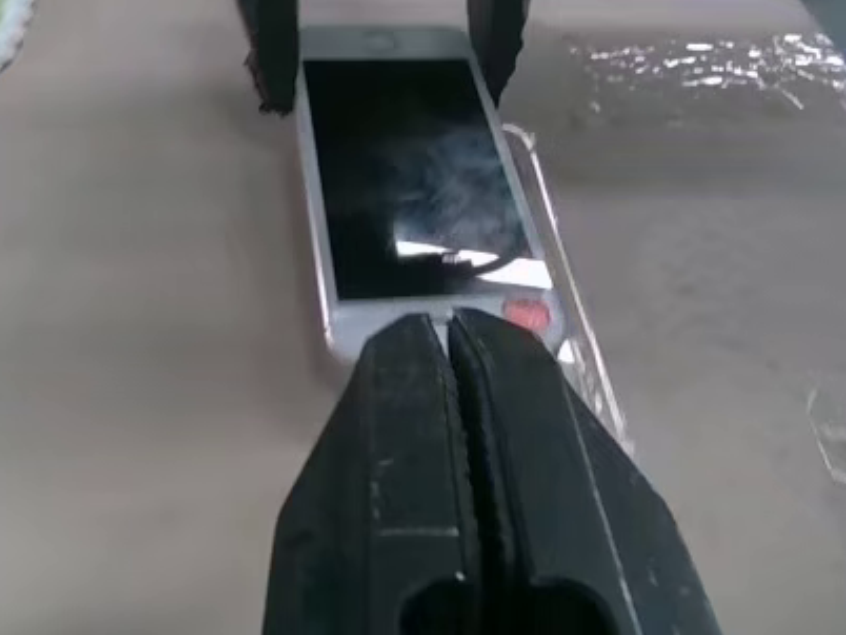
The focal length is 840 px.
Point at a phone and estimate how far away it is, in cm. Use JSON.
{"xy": [424, 228], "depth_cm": 19.4}
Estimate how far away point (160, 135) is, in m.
0.235
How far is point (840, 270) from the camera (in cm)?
20.2
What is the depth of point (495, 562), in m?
0.063
